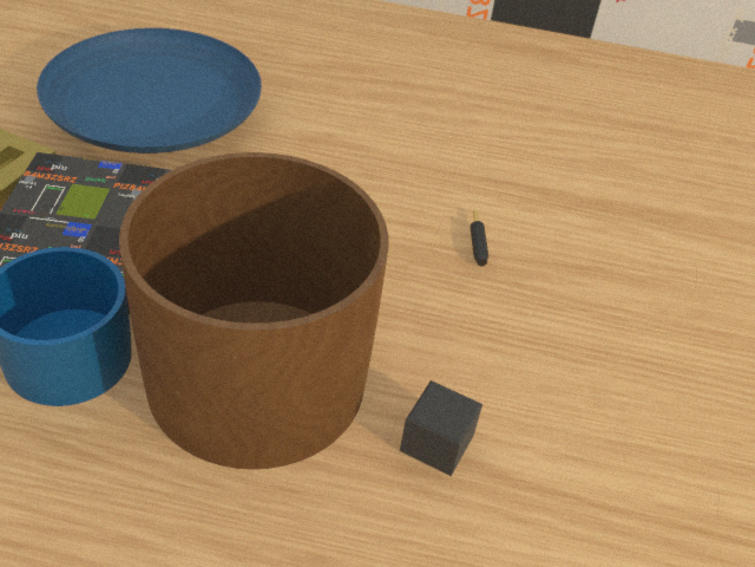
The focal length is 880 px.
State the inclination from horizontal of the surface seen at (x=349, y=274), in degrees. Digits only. 89
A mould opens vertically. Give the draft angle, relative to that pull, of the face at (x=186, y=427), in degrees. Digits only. 2
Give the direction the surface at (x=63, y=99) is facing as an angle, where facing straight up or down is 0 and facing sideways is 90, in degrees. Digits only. 27
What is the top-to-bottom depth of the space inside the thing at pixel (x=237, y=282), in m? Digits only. 0.12
